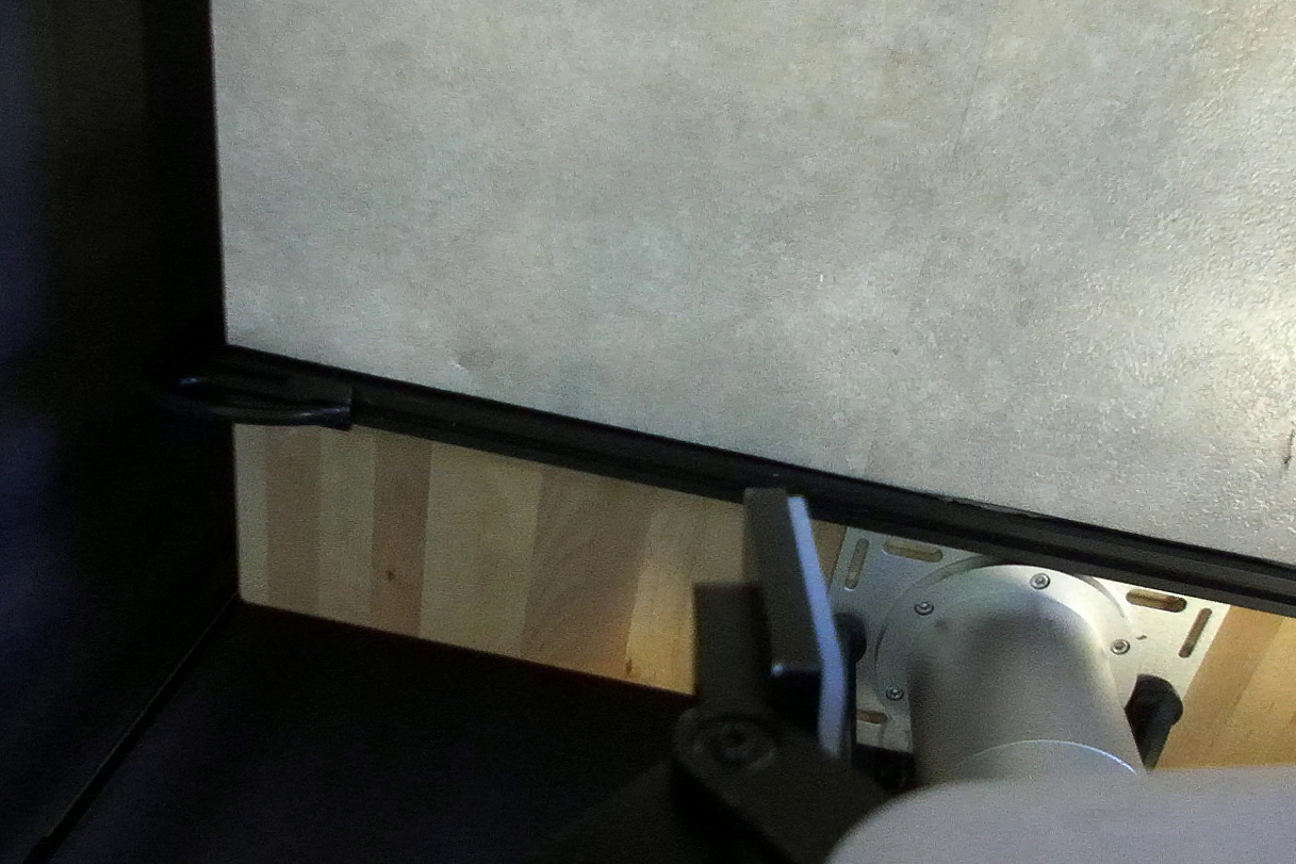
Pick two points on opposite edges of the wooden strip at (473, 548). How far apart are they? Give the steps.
Physical size ≈ 5.6 cm
Endpoints: (426, 542), (532, 557)
Apparent size = √((532 − 426)² + (557 − 542)²) = 107 px
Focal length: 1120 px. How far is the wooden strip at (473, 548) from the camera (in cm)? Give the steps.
Depth = focal length × physical size / apparent size = 1120 × 5.6 / 107 = 58.6 cm
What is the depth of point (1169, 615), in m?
0.539
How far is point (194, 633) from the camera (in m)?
0.944
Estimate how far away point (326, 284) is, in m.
0.506
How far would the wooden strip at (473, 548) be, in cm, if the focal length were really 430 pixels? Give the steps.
Depth = focal length × physical size / apparent size = 430 × 5.6 / 107 = 22.5 cm
